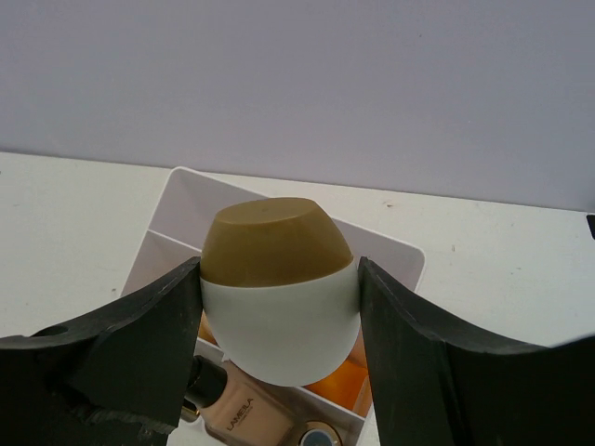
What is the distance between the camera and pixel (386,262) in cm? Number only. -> 23.7
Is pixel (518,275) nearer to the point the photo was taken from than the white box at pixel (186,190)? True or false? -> False
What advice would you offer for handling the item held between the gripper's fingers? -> Grip its curved sides gently and evenly.
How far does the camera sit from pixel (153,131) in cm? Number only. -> 41.3
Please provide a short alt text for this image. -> A dark two-fingered gripper holds a rounded white and tan object above a divided container on a pale surface.
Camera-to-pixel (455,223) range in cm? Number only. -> 39.1
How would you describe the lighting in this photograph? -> Dim and rather muted.
